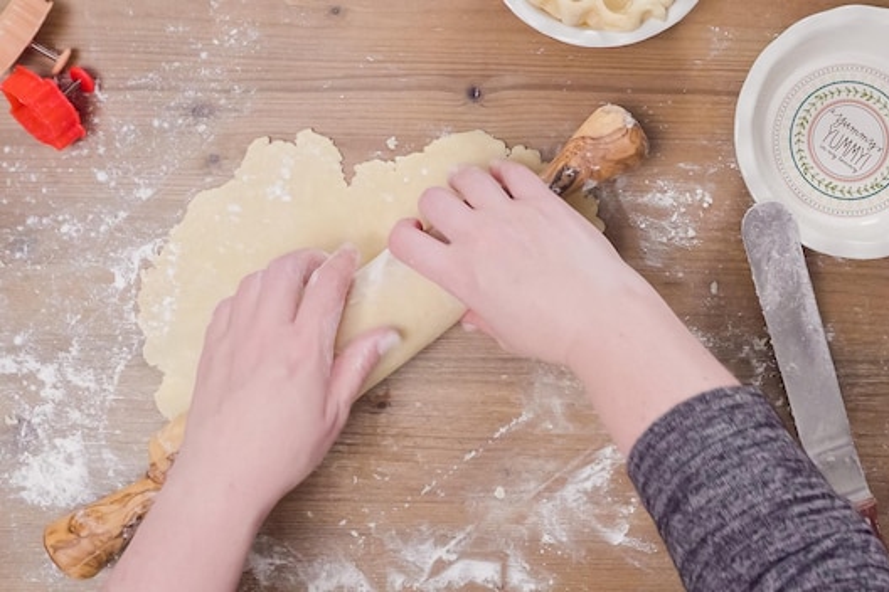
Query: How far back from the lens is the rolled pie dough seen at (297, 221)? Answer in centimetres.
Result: 88.2 centimetres.
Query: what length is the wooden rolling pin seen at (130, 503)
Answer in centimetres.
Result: 38.9 centimetres.
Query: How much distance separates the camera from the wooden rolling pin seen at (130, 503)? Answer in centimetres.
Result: 84.8 centimetres.
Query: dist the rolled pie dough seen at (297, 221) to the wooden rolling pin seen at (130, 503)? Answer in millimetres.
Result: 178 millimetres.
